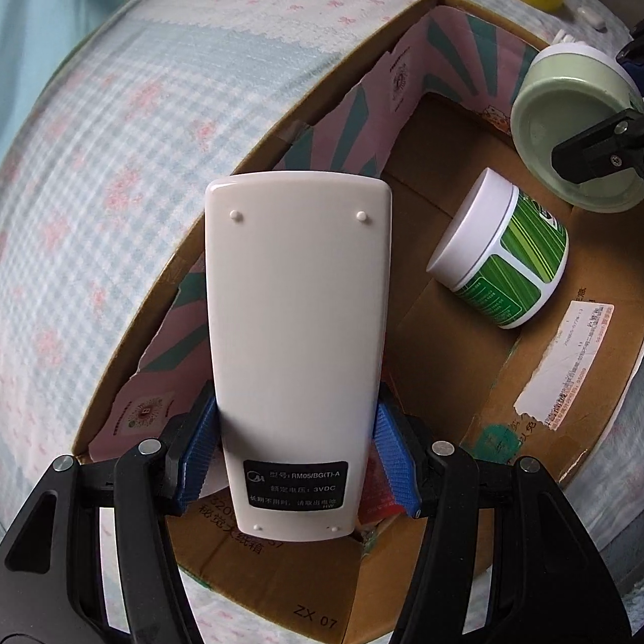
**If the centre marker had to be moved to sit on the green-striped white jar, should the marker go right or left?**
right

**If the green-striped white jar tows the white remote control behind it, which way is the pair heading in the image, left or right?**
right

